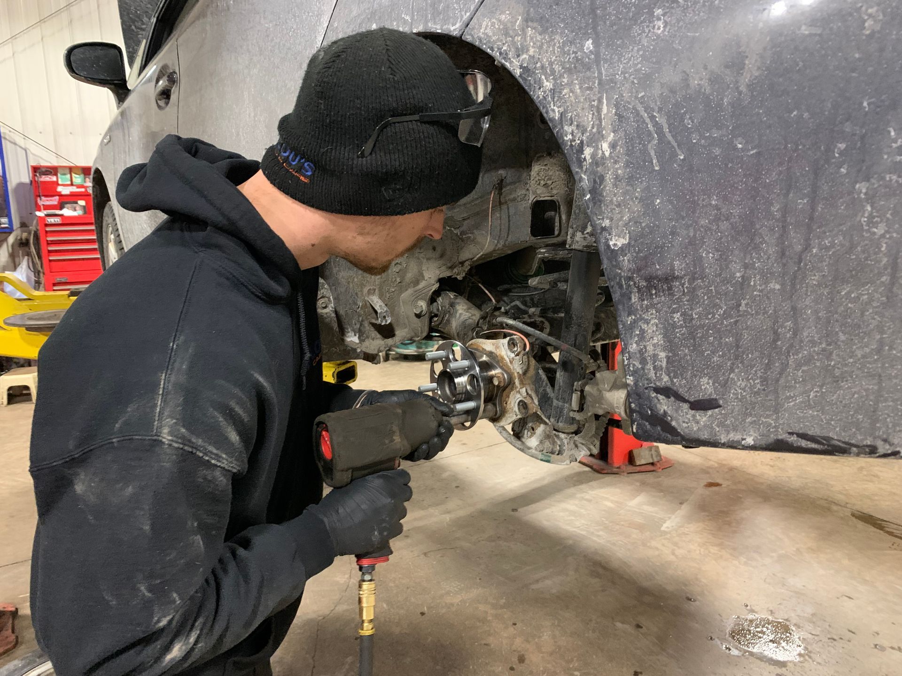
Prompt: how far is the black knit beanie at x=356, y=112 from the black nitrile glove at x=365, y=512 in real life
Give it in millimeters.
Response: Approximately 441 mm.

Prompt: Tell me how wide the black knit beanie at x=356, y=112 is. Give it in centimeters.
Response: Just about 22.6 cm.

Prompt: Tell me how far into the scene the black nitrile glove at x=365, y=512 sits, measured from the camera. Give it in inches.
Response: It's 32.4 in away.

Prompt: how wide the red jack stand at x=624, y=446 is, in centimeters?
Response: It measures about 20.4 cm.

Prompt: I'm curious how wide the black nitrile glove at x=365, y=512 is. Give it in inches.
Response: Something like 4.4 in.

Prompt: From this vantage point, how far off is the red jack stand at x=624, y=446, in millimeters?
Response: I'd say 1906 mm.

